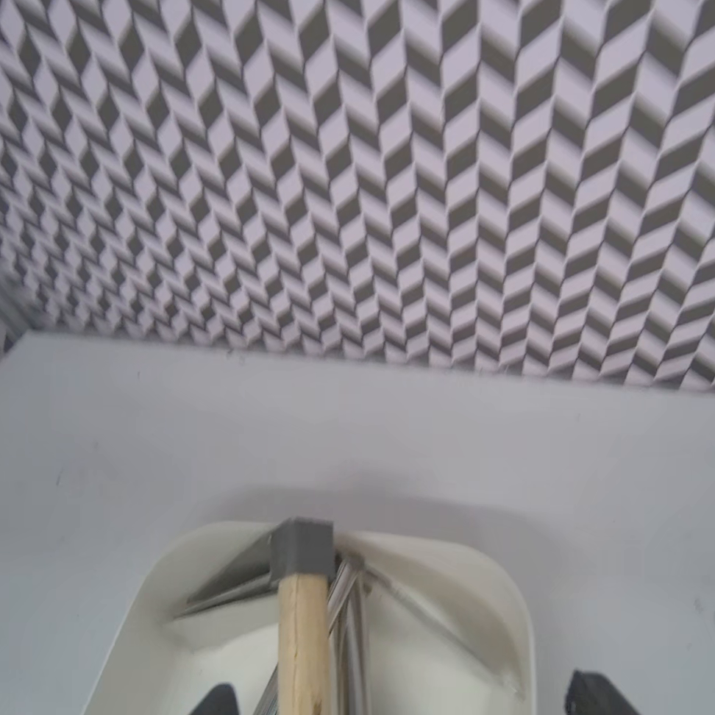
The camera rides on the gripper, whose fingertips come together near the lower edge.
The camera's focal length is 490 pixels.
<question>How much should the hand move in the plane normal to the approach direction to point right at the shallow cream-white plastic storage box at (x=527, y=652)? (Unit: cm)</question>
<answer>right by 9.9, then down by 15.8</answer>
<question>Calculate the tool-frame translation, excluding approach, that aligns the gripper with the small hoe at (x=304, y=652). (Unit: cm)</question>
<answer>left by 3.1, then down by 14.3</answer>
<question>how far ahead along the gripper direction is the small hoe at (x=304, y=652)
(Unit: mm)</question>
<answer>128</answer>
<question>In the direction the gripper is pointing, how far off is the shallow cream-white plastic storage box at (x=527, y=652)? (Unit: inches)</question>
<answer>5.6</answer>
